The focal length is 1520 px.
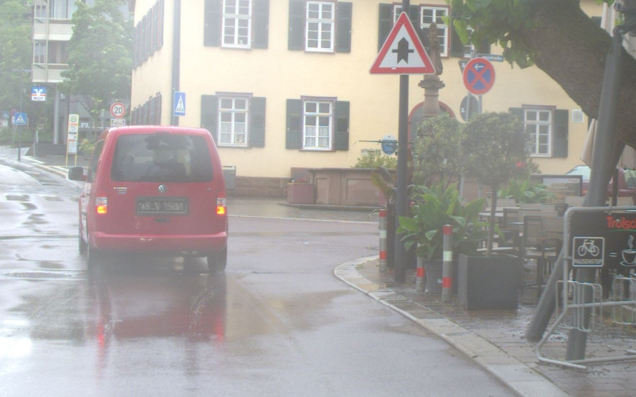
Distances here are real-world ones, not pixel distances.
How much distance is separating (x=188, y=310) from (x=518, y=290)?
4961mm

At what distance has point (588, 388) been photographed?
1003cm

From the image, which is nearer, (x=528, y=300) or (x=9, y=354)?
(x=9, y=354)

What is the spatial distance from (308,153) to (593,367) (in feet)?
121

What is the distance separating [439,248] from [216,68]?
3098 cm

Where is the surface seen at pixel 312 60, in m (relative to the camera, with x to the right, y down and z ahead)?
(-0.18, -4.29, 47.54)

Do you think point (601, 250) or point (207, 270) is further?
point (207, 270)

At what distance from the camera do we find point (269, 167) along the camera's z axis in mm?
47227

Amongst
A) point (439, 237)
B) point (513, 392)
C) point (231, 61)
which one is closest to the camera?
point (513, 392)

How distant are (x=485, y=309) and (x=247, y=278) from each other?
422 cm

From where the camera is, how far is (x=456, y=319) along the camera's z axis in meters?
13.9

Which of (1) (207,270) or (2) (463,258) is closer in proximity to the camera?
(2) (463,258)

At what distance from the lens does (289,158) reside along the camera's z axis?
47.3 m

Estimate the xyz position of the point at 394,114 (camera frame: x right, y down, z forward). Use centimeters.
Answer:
(242, -262, 4802)

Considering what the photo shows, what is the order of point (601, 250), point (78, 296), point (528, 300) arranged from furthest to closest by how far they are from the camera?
point (78, 296) > point (528, 300) > point (601, 250)

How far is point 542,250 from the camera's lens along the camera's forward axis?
17.4 meters

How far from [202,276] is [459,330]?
19.1ft

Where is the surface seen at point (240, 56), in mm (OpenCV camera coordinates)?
(-2391, -4353, 47067)

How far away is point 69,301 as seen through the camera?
1799 centimetres

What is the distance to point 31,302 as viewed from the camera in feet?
50.4

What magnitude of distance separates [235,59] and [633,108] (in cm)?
3611

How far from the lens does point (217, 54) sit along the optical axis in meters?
47.0

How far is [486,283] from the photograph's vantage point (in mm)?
14618
